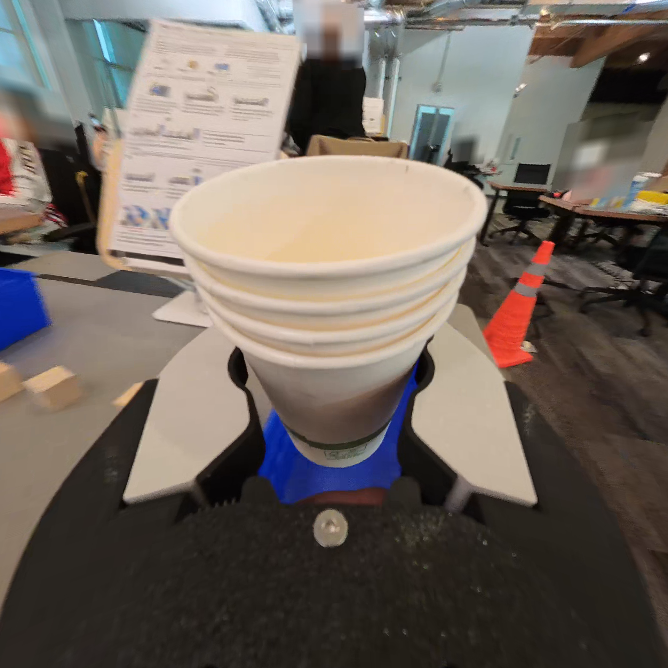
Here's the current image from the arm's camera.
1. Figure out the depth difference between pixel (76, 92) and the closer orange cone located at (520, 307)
10.0ft.
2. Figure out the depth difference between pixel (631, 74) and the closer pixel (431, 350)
15.8ft.
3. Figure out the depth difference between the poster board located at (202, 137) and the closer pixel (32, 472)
0.5ft.
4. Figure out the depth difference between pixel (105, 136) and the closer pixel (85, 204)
4.9ft.
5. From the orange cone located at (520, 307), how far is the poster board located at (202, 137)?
5.5ft.
